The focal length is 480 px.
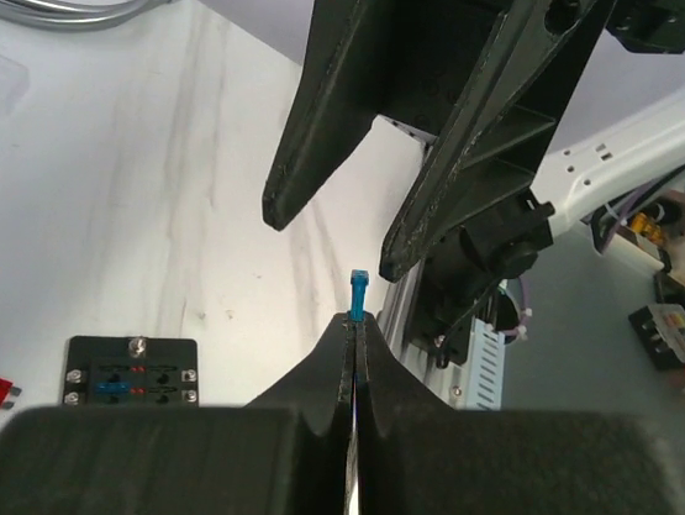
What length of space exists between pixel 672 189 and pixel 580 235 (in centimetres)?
23.8

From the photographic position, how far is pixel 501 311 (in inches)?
21.54

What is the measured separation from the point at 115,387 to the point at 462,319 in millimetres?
325

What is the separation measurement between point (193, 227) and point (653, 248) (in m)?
0.76

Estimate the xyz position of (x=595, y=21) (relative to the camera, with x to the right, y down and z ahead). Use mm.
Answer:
(74, -69, 139)

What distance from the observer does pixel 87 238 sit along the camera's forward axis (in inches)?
15.05

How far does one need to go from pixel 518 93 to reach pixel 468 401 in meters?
0.38

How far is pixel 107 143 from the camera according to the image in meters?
0.44

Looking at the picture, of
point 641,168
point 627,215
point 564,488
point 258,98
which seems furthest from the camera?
point 627,215

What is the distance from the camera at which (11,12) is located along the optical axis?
0.47 metres

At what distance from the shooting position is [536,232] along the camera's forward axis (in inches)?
16.65

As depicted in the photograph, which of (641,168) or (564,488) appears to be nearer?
(564,488)

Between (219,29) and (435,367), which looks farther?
(219,29)

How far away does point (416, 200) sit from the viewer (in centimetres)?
13.0

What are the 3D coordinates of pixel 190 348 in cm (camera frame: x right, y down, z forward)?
(-11.4, 6.9, 36.4)

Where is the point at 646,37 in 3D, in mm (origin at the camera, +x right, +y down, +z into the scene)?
(145, -105, 224)

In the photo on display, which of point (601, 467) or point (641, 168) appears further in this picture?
point (641, 168)

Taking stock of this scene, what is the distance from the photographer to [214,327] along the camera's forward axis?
1.271 ft

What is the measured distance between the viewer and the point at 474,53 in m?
0.16

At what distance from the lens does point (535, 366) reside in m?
0.53

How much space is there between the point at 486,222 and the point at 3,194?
399mm

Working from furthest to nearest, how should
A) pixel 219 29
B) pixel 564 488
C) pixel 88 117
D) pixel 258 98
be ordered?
1. pixel 219 29
2. pixel 258 98
3. pixel 88 117
4. pixel 564 488

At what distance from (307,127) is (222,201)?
1.116 feet
